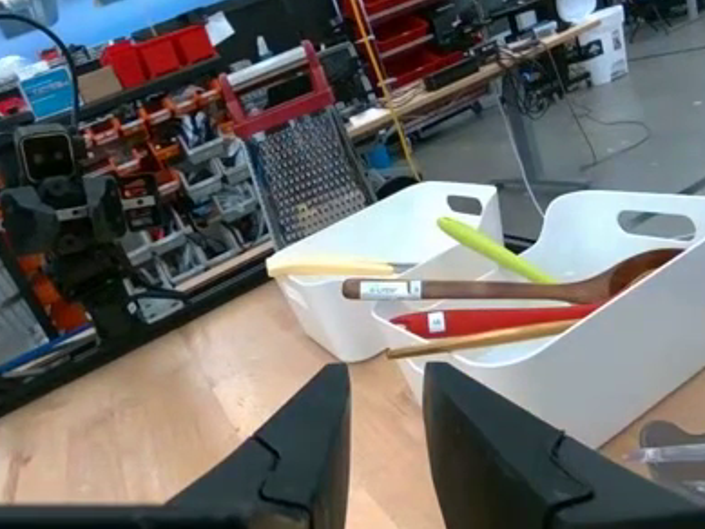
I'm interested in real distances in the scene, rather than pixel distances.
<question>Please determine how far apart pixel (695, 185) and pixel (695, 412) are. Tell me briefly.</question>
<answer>Looks like 2.58 m.</answer>
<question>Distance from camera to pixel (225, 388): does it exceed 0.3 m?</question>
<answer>Yes</answer>
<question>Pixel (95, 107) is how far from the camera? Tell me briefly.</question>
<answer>Looks like 1.96 m.</answer>
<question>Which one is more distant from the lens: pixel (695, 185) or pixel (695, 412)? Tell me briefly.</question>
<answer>Probably pixel (695, 185).</answer>
